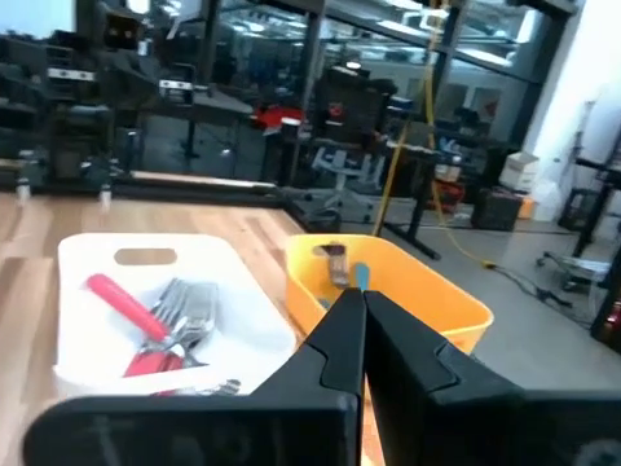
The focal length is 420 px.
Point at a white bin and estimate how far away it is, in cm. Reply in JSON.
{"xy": [246, 348], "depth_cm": 34.8}
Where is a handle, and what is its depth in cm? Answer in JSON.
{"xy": [102, 285], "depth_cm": 36.0}
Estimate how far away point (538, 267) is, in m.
3.684
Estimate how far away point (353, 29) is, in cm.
406.8
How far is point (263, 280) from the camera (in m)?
0.534
